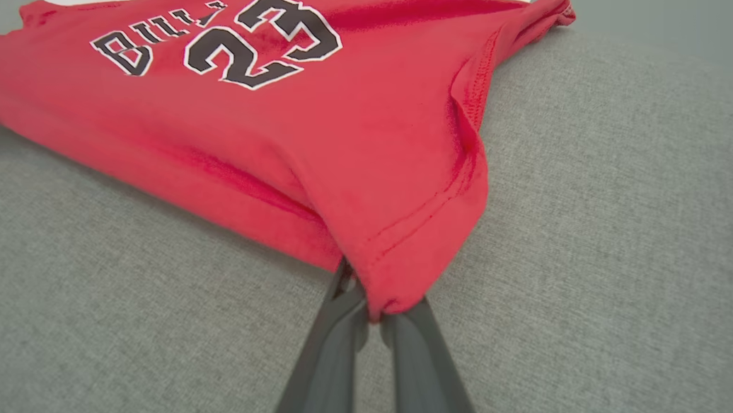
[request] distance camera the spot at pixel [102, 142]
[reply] 0.191 m.
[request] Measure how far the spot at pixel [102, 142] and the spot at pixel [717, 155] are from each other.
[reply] 0.343 m.
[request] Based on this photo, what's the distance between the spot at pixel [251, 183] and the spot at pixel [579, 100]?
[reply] 0.201 m.
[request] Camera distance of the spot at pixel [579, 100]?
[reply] 0.217 m.
